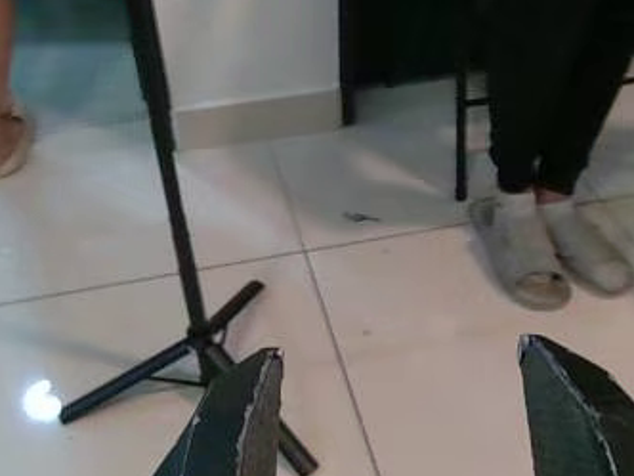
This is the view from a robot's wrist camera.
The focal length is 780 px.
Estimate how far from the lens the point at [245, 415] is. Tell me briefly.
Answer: Looking through the camera, the point at [245, 415] is about 8.9cm away.
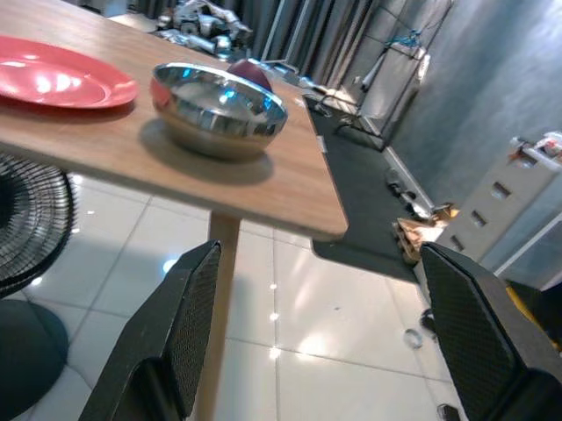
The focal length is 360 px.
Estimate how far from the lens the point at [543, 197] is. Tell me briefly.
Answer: Looking through the camera, the point at [543, 197] is about 122.6cm away.
